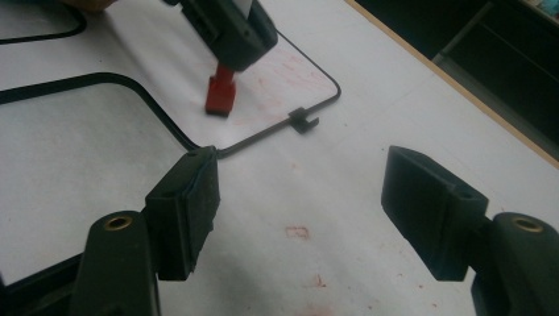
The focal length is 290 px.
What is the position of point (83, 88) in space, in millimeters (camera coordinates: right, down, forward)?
(-110, -39, 160)

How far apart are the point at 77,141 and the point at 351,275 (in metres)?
0.157

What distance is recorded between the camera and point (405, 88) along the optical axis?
0.326 metres

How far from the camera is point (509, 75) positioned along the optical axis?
1304 millimetres

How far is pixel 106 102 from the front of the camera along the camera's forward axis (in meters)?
0.161

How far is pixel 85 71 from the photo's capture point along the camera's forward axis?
0.540 ft

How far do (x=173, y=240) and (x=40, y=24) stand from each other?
0.632ft

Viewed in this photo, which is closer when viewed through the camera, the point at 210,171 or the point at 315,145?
the point at 210,171

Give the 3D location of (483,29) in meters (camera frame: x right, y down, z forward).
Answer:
(0.915, -0.575, 1.273)

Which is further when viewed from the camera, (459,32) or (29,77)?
(459,32)

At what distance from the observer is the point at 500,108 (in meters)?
1.380

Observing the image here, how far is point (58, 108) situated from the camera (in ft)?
0.484

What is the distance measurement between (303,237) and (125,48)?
0.167 metres

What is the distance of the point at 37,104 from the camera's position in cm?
14.4

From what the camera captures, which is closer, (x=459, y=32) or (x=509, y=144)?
(x=509, y=144)

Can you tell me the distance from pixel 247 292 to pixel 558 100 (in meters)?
1.694

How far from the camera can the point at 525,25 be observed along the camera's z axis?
3.890 feet

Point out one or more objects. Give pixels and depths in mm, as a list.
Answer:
- small black clip (303, 120): 213 mm
